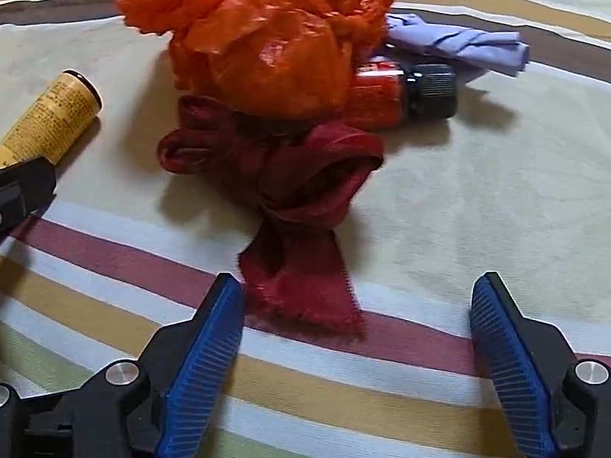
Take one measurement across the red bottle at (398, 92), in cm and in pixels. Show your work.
Physical span ≈ 2.1 cm
Opposite edges: (398, 64), (398, 126)
Span in the image = 126 - 64 = 62 px
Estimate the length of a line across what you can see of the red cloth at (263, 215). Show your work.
Physical span ≈ 4.9 cm
Opposite edges: (248, 300), (280, 127)
Span in the image = √((280 - 248)² + (300 - 127)²) = 176 px
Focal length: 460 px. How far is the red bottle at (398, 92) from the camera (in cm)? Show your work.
Depth = focal length · physical span / span in the image = 460 · 2.1 / 62 = 15.6 cm
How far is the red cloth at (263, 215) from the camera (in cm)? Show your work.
Depth = focal length · physical span / span in the image = 460 · 4.9 / 176 = 12.8 cm
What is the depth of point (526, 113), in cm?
16.9
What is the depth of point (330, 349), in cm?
11.2
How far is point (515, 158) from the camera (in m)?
0.155
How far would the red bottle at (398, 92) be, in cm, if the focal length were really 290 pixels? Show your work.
Depth = focal length · physical span / span in the image = 290 · 2.1 / 62 = 9.8 cm
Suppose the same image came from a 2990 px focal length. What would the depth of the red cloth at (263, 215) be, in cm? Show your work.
Depth = focal length · physical span / span in the image = 2990 · 4.9 / 176 = 83.2 cm
